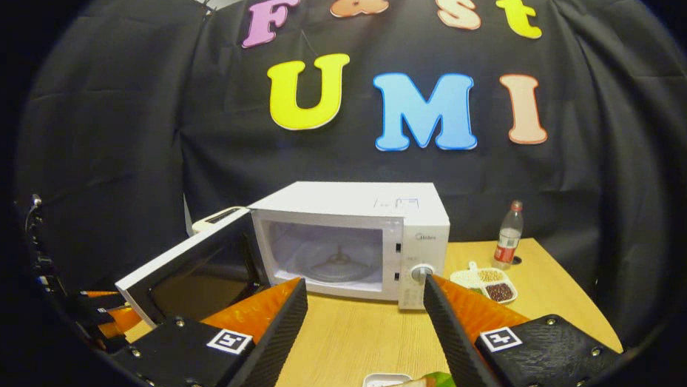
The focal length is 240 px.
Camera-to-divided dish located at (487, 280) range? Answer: 469 millimeters from the camera.
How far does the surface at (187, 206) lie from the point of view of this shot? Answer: It's about 935 millimeters away.
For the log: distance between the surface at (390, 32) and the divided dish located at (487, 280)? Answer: About 932 millimeters apart.
